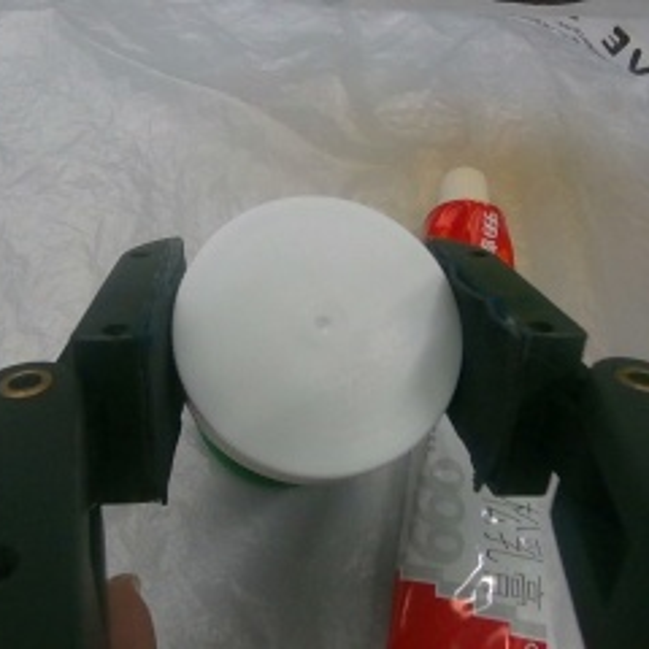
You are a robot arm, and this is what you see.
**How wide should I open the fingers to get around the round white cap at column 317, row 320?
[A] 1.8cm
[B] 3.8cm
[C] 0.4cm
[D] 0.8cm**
B

